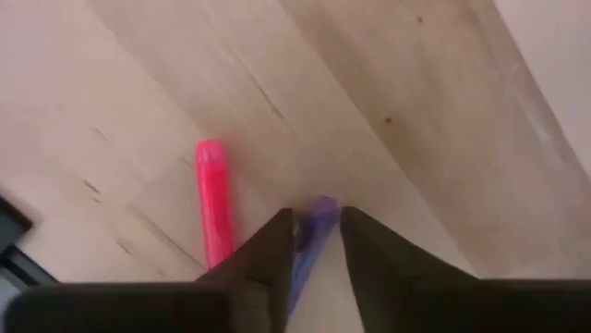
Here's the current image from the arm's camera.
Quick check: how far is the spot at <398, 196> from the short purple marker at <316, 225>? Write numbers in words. Thirty-one millimetres
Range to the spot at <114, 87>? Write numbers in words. One hundred millimetres
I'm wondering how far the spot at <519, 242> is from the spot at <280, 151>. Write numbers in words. Ninety-three millimetres
